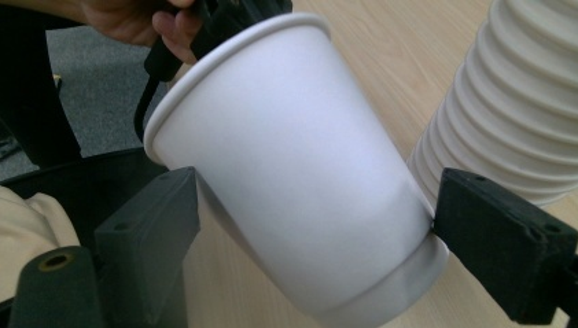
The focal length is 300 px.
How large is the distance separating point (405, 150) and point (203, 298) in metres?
0.192

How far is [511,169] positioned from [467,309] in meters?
0.093

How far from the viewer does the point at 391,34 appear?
1.160 feet

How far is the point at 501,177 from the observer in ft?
0.512

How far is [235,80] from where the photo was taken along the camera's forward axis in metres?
0.092

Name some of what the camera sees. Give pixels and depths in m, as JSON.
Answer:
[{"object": "cup", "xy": [294, 179], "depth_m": 0.096}]

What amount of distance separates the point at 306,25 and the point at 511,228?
0.086m

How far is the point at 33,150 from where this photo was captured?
40.4 cm

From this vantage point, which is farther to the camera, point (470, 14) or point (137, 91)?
point (137, 91)

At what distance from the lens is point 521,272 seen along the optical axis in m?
0.064

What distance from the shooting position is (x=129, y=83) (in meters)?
1.267

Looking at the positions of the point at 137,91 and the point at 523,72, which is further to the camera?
the point at 137,91

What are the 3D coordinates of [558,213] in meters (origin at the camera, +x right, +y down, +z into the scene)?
(0.200, 0.037, 0.220)

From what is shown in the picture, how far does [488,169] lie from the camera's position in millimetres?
157

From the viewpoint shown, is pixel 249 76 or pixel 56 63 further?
pixel 56 63

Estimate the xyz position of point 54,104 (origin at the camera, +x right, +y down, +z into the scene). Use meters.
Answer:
(-0.300, -0.075, 0.377)

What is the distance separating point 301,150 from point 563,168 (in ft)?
0.454

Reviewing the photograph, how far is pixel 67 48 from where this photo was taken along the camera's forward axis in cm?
141.0
